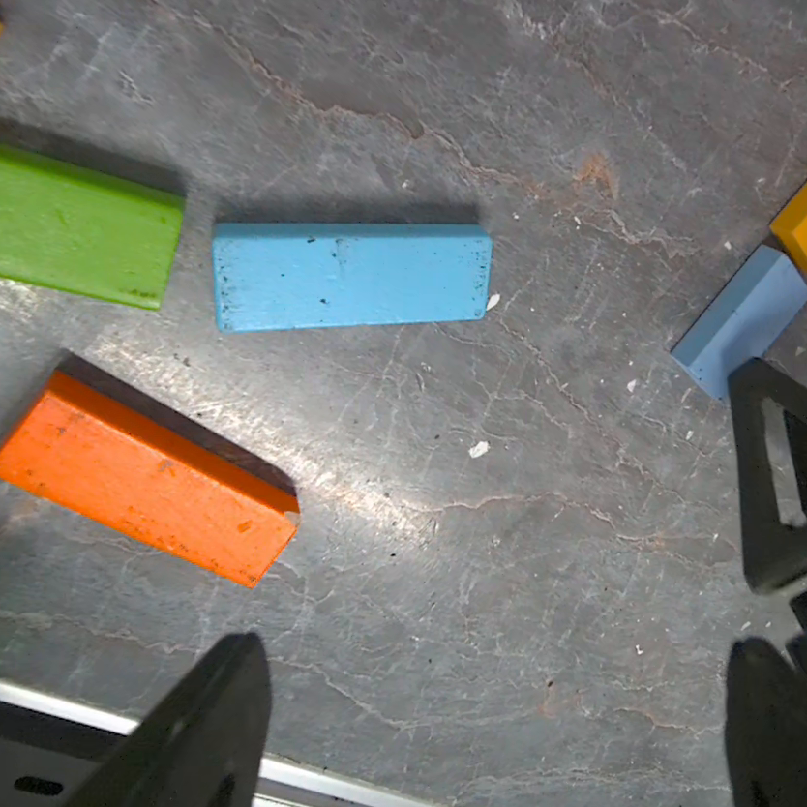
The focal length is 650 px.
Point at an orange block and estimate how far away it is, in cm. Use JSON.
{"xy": [142, 489], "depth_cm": 20.2}
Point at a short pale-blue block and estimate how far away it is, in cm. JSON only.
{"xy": [739, 317], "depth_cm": 27.2}
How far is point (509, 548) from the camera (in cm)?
28.7
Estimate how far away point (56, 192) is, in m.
0.167
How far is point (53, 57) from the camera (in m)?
0.170
